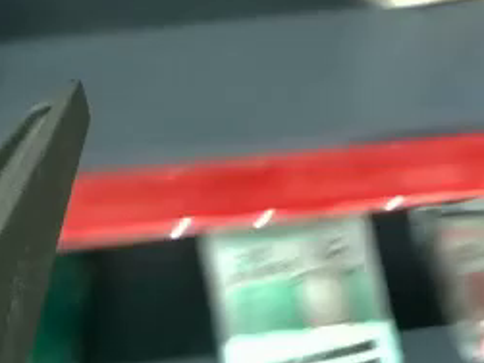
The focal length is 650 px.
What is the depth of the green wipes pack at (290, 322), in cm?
66.5
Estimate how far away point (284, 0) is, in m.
0.485
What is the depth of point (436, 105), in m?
0.390
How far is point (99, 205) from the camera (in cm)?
34.6
